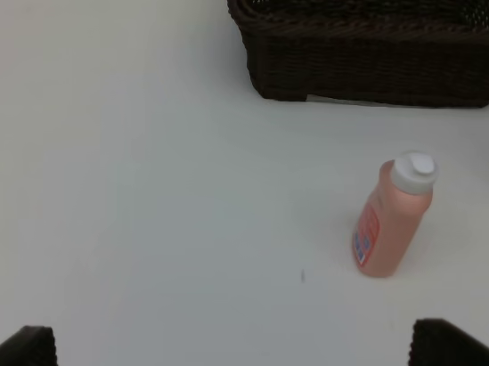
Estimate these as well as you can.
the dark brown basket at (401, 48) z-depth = 45.6 cm
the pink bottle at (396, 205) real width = 3.8 cm
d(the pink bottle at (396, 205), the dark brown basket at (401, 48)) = 17.9 cm
